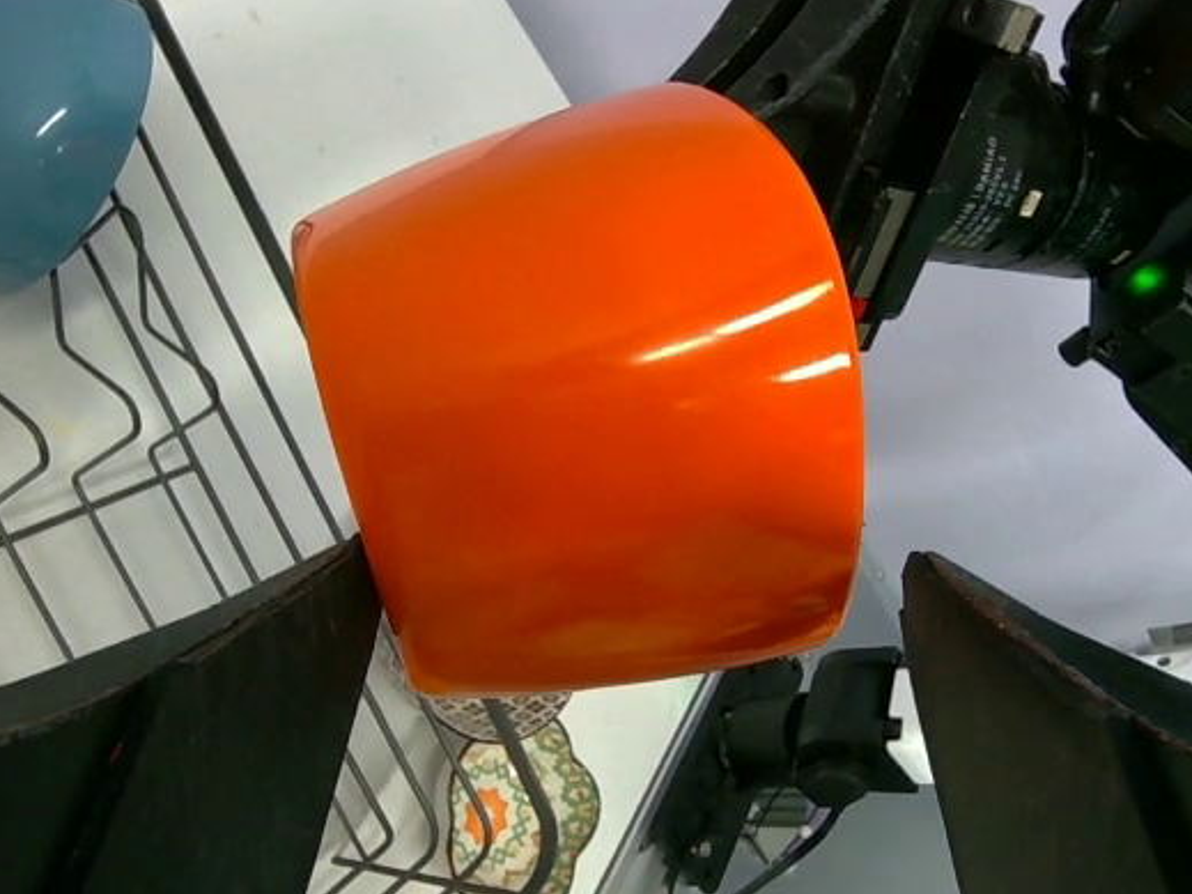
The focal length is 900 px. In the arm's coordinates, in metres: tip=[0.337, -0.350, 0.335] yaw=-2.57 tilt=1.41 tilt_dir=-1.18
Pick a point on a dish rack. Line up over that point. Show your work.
Dish rack: at (141, 465)
Where the gripper would land: (640, 565)
Gap right in the picture ≈ 0.003 m
Gap up in the picture ≈ 0.113 m
Picture right, in the arm's axes = (cos(yaw), sin(yaw)) = (cos(-2.57), sin(-2.57)) = (-0.841, -0.541)
Picture up, in the arm's axes = (-sin(yaw), cos(yaw)) = (0.541, -0.841)
Move = gap right · picture right + gap up · picture up = 0.003 · (-0.841, -0.541) + 0.113 · (0.541, -0.841) = (0.059, -0.097) m
Target = tip + move = (0.337, -0.350) + (0.059, -0.097) = (0.396, -0.447) m
Length of the move = √(0.059² + (-0.097)²) = 0.114 m
Lined up to begin with (within 0.02 m)? 0.114 ≥ 0.02, so no
